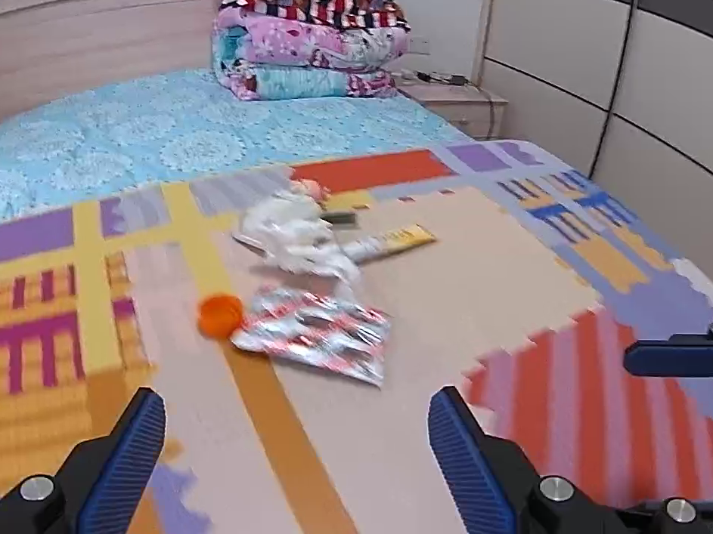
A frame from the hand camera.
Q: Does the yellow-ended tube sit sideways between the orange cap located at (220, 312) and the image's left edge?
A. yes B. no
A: B
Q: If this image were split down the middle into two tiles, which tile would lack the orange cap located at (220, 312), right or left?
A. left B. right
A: B
